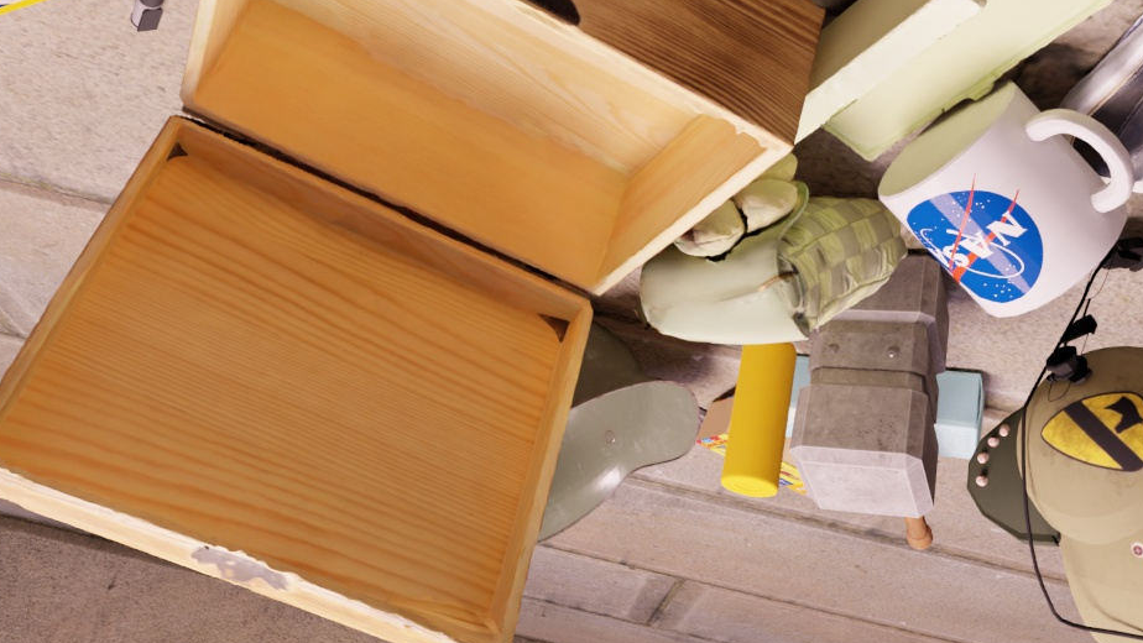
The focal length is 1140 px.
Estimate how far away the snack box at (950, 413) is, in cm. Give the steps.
Edge pixels: (791, 395), (983, 417)
Real size: about 16.3 cm
Apparent size = sqrt((983 - 791)^2 + (417 - 395)^2) = 193 px
Distance from the camera = focal length * real size / apparent size = 1140 * 16.3 / 193 = 96.3 cm
